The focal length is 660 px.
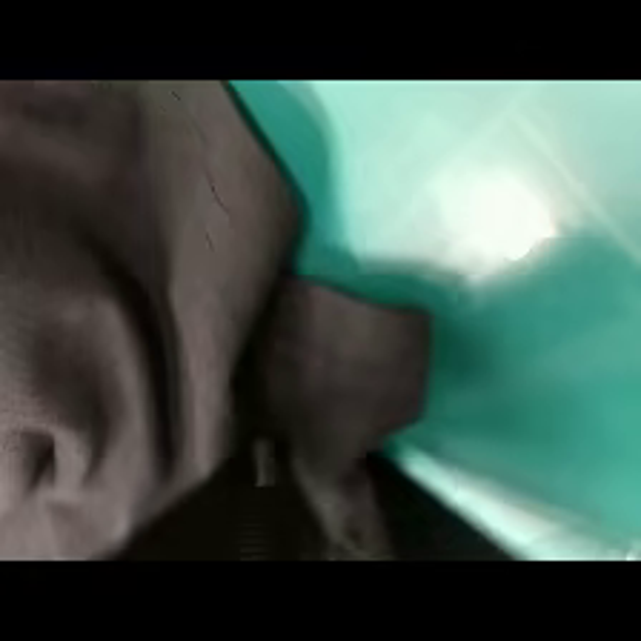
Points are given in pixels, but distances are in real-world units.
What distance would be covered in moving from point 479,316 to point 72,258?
90 mm

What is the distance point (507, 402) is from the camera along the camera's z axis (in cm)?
13.1

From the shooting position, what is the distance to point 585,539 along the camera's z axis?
136 millimetres

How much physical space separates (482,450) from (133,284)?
0.09 meters

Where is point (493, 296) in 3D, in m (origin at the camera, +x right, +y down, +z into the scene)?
(0.040, -0.011, 0.122)

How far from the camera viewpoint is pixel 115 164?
143 millimetres

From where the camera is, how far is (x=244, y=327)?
136mm

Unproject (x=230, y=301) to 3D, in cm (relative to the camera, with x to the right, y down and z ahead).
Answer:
(-1.0, -1.1, 13.5)

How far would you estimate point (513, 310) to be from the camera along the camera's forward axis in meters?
0.12

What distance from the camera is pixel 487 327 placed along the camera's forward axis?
12.6cm

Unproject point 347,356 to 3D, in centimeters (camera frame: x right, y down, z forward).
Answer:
(1.4, 0.0, 12.8)

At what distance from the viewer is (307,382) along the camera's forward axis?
13.1 centimetres

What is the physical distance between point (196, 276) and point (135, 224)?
0.02 meters

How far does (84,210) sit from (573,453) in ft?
0.38

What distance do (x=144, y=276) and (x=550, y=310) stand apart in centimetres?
8.6

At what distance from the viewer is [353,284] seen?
133 millimetres

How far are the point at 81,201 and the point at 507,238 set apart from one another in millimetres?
91

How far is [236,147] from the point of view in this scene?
130mm
